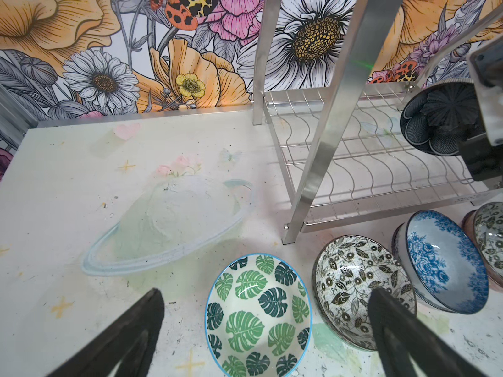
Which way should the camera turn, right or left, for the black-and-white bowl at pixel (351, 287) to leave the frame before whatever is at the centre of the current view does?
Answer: left
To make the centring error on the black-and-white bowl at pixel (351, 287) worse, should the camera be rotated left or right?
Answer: left
